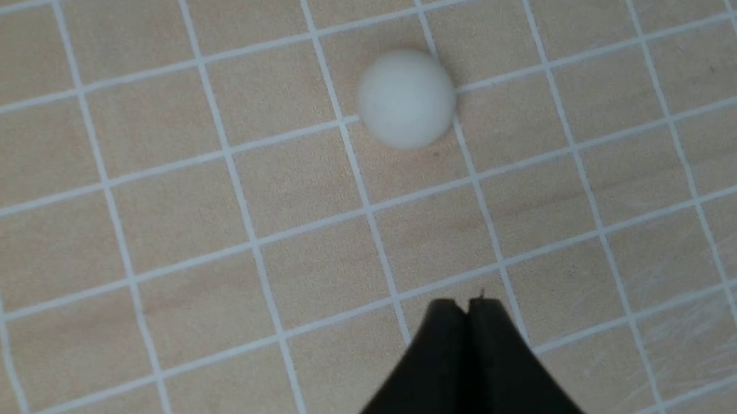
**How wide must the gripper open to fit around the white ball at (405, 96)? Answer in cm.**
Close to 4 cm.

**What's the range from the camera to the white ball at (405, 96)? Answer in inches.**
Roughly 10 in.

